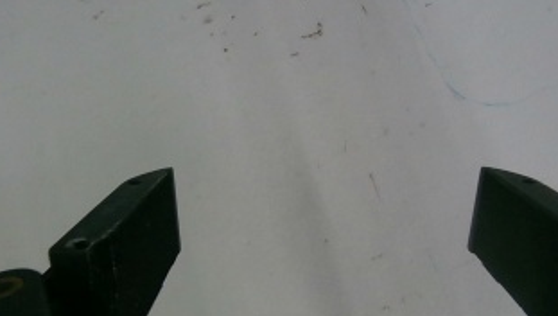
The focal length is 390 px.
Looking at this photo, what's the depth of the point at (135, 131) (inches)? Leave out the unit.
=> 9.0
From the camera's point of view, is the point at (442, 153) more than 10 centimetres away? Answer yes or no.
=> yes
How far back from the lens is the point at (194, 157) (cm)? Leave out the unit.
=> 22.5
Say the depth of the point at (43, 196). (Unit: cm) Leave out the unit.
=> 22.4
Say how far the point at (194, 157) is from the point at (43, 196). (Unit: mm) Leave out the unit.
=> 89
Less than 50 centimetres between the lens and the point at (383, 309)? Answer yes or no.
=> yes
